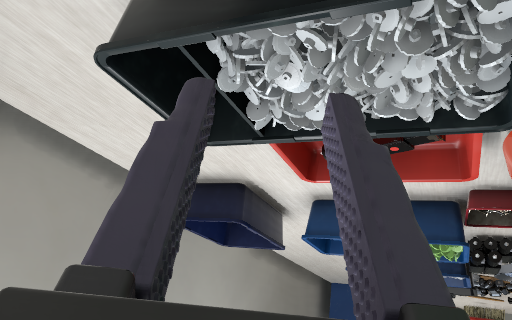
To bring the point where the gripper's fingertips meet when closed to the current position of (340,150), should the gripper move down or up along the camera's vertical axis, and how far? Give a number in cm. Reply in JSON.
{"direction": "down", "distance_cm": 1.8}

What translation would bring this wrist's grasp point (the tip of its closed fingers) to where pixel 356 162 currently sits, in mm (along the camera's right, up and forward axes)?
(23, -22, -45)

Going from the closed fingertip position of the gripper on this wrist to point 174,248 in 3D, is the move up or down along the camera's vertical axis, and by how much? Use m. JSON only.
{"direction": "down", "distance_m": 0.042}

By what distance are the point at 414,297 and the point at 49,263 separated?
607mm

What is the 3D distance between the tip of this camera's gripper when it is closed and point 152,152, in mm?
65

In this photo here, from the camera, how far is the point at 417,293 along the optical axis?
0.082m

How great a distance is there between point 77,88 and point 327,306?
161.3 cm

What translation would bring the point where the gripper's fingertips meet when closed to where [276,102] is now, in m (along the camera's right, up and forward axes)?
(0.008, 0.017, 0.118)

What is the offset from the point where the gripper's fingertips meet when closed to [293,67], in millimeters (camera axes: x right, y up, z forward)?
(17, 33, 85)

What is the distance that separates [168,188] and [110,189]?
63.1 centimetres

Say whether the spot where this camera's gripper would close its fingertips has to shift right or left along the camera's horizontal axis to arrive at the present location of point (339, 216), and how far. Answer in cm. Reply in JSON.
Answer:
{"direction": "right", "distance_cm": 1.8}

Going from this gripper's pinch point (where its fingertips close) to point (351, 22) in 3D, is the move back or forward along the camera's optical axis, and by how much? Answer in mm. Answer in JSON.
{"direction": "forward", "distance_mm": 36}

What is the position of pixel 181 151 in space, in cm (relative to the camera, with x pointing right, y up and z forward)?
(-2.0, 0.2, 11.7)

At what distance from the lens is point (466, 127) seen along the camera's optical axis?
272mm

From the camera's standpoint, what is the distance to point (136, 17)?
254 mm

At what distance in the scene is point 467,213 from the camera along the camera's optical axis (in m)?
0.552

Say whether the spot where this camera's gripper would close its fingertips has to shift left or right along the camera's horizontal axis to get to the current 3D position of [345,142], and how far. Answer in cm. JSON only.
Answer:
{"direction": "right", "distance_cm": 2.2}

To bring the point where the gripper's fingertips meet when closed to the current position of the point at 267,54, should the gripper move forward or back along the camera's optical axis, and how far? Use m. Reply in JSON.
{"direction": "forward", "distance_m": 0.069}

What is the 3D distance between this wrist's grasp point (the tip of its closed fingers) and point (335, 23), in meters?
0.067

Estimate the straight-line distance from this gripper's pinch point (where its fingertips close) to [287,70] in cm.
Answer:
9.5
